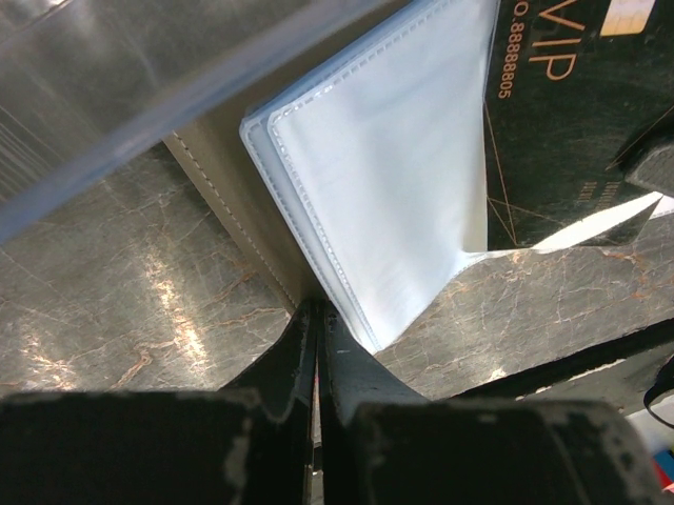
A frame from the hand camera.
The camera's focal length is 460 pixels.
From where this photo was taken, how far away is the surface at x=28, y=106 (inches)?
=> Approx. 3.4 inches.
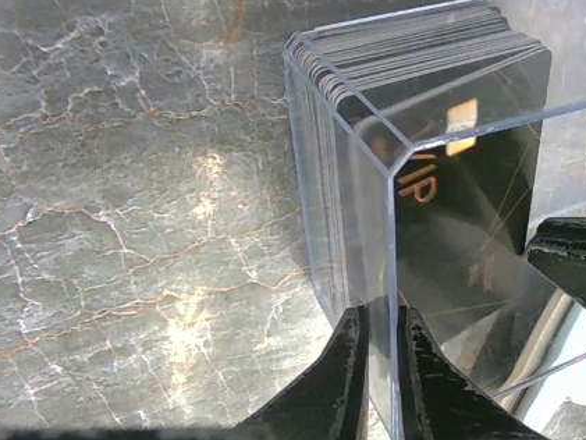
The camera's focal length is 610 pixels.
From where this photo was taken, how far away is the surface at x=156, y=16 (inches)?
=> Approx. 5.5 inches.
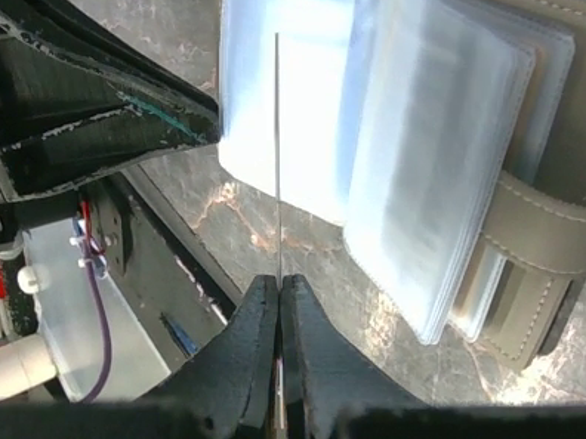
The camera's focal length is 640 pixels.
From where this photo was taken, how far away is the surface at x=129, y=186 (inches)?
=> Approx. 18.4 inches.
